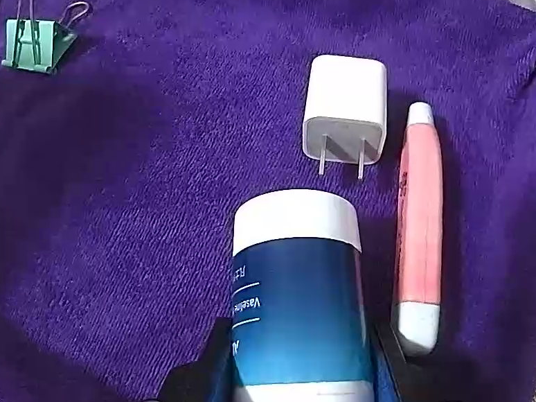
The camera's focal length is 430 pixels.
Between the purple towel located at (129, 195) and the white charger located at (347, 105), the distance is 0.084 metres.
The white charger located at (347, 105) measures 0.027 metres across.
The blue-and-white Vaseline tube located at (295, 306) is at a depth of 0.096 metres.
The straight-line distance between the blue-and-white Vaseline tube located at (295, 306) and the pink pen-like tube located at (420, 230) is 0.049 metres.
